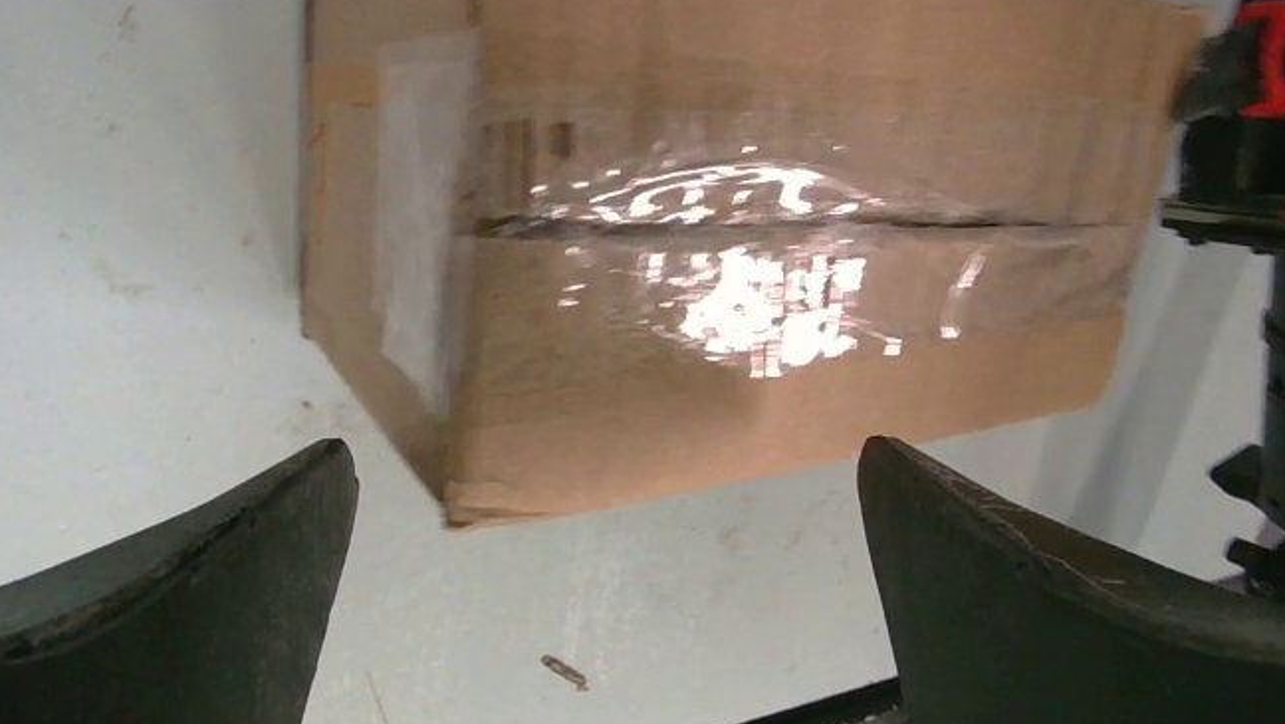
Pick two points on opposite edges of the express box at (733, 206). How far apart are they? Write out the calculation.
Physical span ≈ 20.2 cm
Edge pixels: (308, 196), (1148, 216)
Span in pixels = √((1148 - 308)² + (216 - 196)²) = 840 px
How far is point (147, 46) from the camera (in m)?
0.194
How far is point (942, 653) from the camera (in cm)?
11.1
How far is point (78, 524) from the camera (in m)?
0.222
